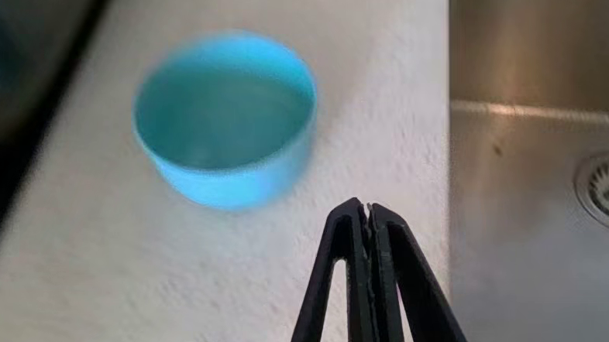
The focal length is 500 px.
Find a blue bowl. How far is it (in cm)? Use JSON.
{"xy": [225, 100], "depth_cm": 34.5}
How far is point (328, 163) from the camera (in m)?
0.329
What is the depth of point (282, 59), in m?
0.319
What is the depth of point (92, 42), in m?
0.389
